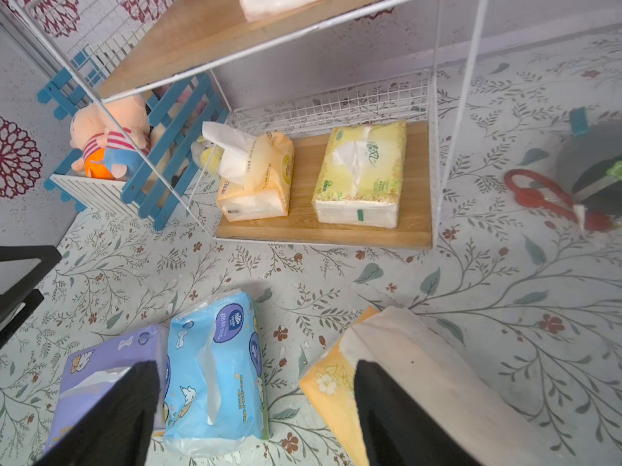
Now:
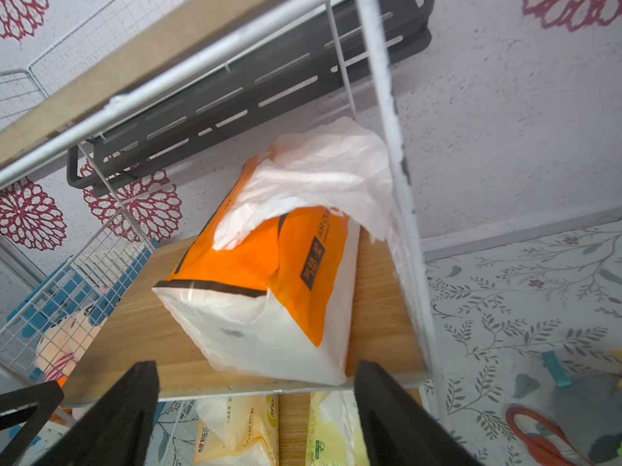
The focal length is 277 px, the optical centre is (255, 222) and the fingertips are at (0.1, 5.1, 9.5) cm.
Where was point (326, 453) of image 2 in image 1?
[333, 186]
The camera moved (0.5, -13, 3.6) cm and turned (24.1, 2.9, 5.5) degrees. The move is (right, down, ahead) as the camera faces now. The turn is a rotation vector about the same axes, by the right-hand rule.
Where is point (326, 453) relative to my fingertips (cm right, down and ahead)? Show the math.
Same point in image 1: (333, 186)
Lens distortion: small, but non-square pixels can throw off triangulation
Estimated depth: about 28.5 cm
Right of the camera: about 7.4 cm
Down from the camera: about 22.2 cm
Offset = (right, down, depth) - fingertips = (7.4, 22.2, 28.5) - (0.1, 5.1, 9.5) = (7.3, 17.1, 19.0) cm
Would closing now pinch that exact spot? no
